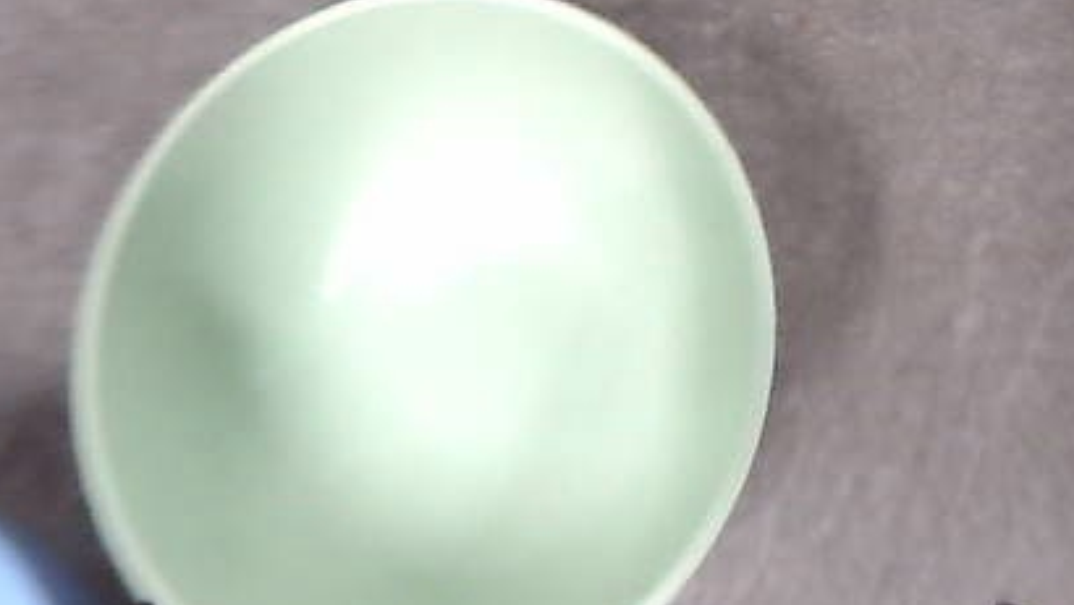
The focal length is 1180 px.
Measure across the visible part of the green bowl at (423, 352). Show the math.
Physical span ≈ 12.8 cm
Edges: (180, 113), (667, 600)
Apparent span = sqrt((667 - 180)^2 + (600 - 113)^2) = 689 px
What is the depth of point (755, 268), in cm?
20.1
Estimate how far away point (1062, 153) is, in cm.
24.6
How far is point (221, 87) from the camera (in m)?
0.223
